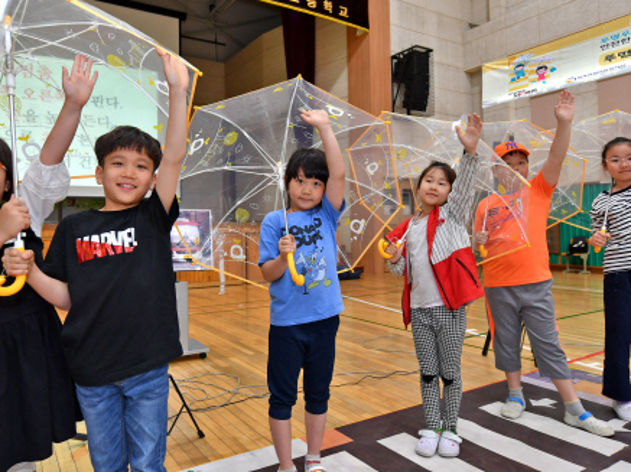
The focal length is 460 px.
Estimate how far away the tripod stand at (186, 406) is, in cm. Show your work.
Edges: (169, 373), (203, 437)
Real span ≈ 33.8 cm
Span in the image = sqrt((203 - 169)^2 + (437 - 373)^2) = 72 px
Distance from the camera = focal length * real span / span in the image = 460 * 33.8 / 72 = 215.9 cm
